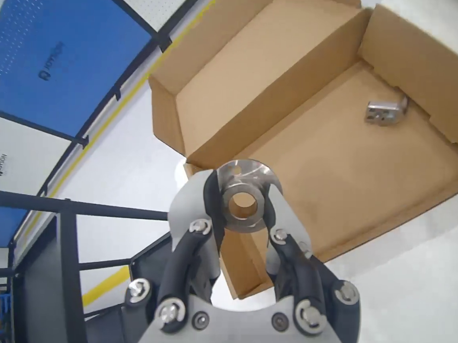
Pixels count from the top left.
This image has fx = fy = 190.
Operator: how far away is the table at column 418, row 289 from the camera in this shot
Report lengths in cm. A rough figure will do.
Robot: Roughly 18 cm
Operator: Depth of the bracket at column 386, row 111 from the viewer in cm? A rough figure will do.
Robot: Roughly 22 cm
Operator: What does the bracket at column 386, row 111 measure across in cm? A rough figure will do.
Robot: Roughly 3 cm
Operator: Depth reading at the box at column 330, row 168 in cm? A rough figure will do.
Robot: Roughly 25 cm
